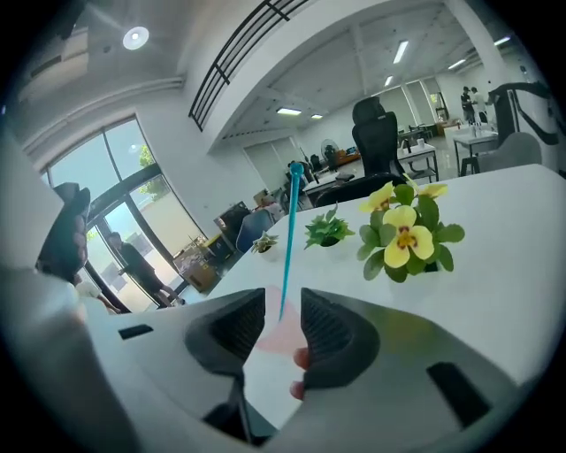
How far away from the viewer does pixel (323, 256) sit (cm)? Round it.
Around 30 centimeters.
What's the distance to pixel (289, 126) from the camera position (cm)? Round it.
The camera is 478 centimeters from pixel (289, 126).
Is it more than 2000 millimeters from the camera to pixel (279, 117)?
Yes.
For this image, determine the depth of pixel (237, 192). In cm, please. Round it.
The depth is 337 centimeters.
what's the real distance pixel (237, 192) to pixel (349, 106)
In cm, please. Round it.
Just about 525 centimeters.
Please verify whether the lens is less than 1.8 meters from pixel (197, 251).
No.
